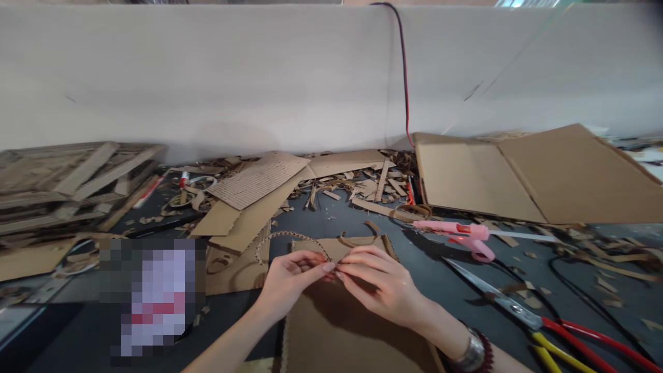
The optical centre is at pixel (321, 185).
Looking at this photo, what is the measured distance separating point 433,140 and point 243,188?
1.876 ft

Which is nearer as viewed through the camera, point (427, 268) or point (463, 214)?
point (427, 268)

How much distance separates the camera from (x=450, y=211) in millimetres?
384

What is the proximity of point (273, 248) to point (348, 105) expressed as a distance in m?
0.471

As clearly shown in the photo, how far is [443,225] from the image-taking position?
0.283 meters

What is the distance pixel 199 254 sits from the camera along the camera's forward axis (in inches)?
10.34

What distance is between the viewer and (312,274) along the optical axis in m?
0.201

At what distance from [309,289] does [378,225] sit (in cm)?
19.6

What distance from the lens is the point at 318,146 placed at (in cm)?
54.7

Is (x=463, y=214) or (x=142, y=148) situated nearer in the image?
(x=463, y=214)

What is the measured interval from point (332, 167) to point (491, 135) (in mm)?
581

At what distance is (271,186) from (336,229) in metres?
0.210

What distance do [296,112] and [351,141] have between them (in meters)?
0.206

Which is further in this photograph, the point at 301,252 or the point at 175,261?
the point at 175,261

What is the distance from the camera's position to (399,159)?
536 millimetres

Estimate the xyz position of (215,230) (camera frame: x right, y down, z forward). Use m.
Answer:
(-0.205, 0.115, 0.317)

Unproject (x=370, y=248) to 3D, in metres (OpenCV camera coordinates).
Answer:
(0.065, 0.109, 0.217)

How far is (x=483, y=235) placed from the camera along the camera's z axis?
24.4 cm

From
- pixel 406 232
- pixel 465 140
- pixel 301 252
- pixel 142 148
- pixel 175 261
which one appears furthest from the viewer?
pixel 465 140

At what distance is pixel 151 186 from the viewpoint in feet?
1.530

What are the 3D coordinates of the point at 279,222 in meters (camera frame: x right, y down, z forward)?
(-0.092, 0.109, 0.365)

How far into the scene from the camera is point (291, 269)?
229mm

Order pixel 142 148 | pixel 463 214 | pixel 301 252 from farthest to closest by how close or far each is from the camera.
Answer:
pixel 142 148 > pixel 463 214 > pixel 301 252
